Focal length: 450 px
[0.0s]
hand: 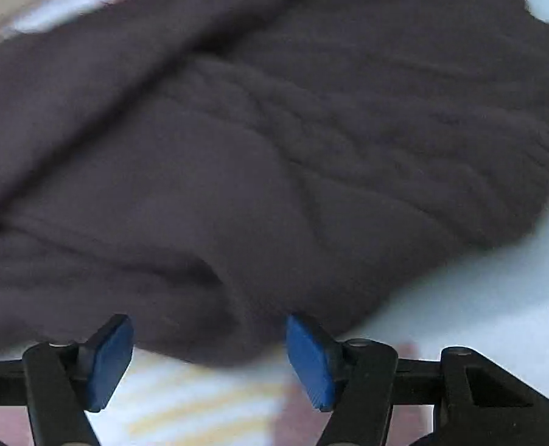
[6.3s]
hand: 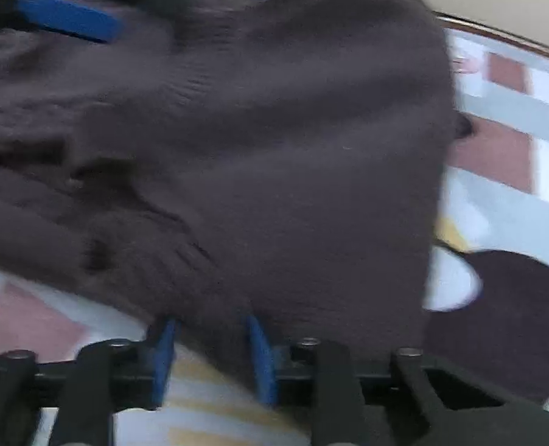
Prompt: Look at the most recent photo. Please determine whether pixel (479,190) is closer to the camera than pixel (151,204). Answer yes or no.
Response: No

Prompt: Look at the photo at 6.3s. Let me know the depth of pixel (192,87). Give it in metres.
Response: 0.266 meters

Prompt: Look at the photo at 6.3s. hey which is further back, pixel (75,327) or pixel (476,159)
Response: Pixel (476,159)

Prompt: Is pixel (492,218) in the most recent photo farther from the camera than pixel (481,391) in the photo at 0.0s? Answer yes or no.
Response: Yes

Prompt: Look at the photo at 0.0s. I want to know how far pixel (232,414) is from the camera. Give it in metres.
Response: 0.189 meters

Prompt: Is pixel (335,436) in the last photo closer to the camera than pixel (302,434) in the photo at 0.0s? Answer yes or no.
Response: Yes

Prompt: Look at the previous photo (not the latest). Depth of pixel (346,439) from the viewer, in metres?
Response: 0.064 meters

